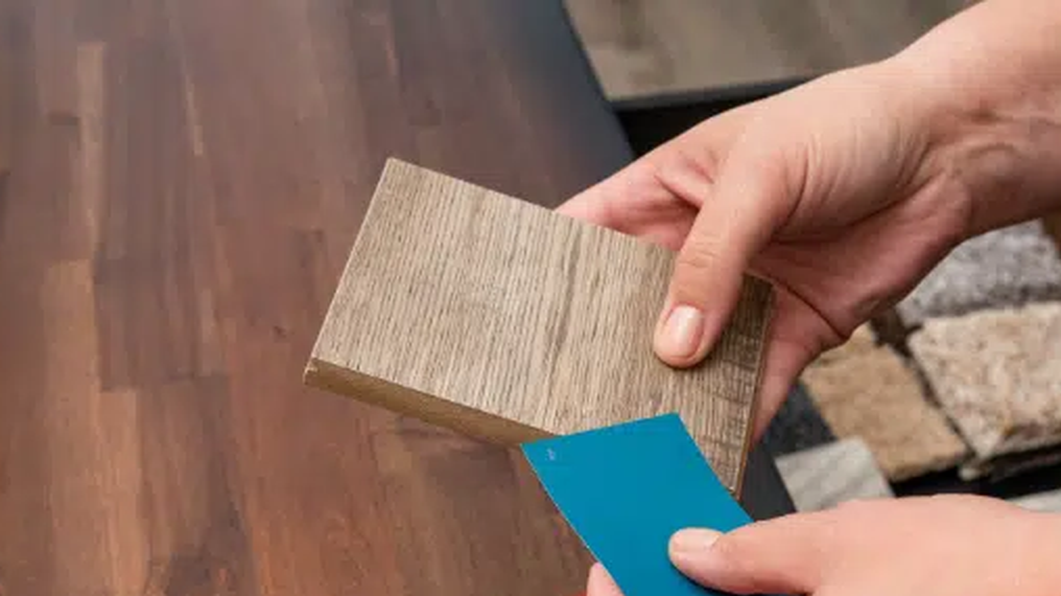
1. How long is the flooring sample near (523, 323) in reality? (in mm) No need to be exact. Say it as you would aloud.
One hundred forty-one millimetres
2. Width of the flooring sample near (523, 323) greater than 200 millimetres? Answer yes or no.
No
